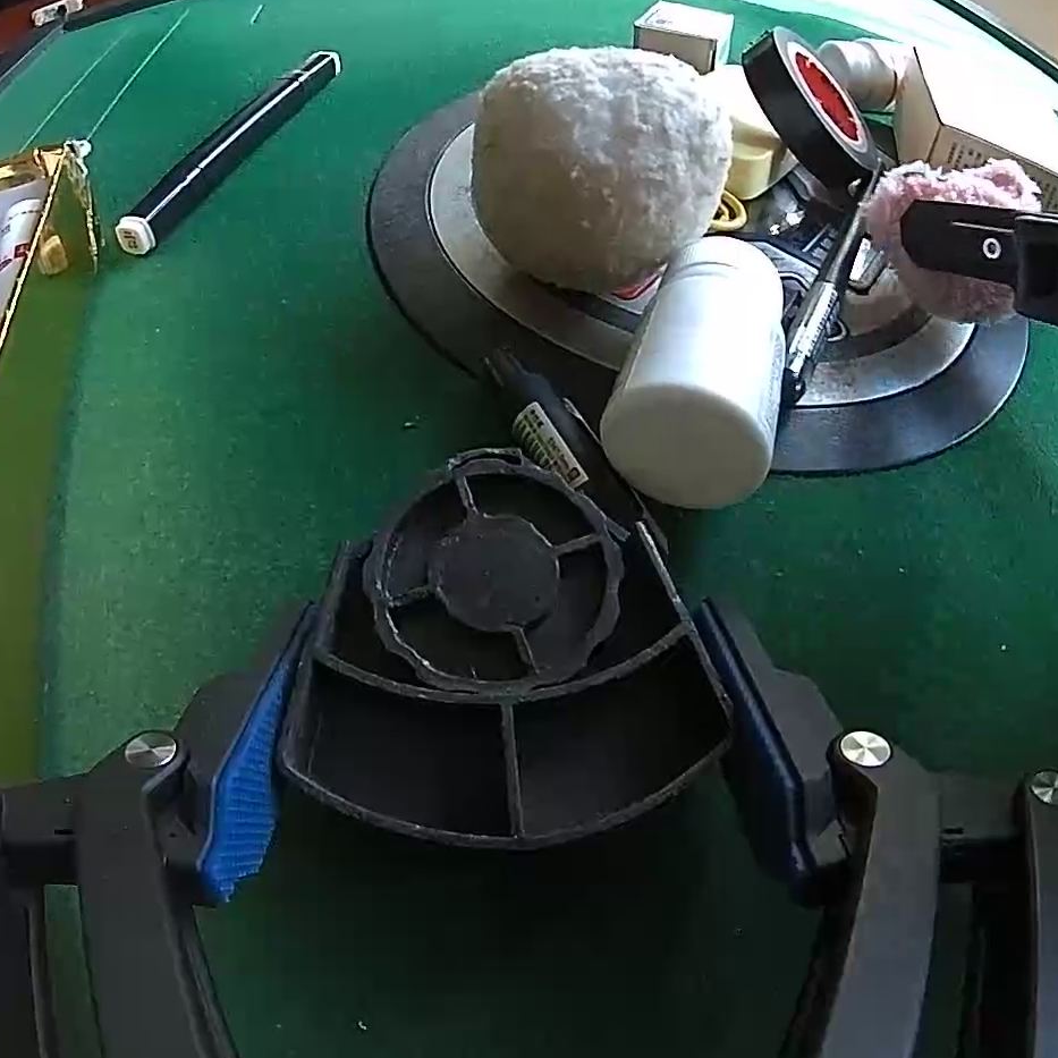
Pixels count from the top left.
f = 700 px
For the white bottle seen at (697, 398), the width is 31 millimetres.
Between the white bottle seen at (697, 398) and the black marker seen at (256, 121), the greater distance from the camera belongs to the black marker.
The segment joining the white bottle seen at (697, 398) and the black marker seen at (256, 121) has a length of 216 millimetres.
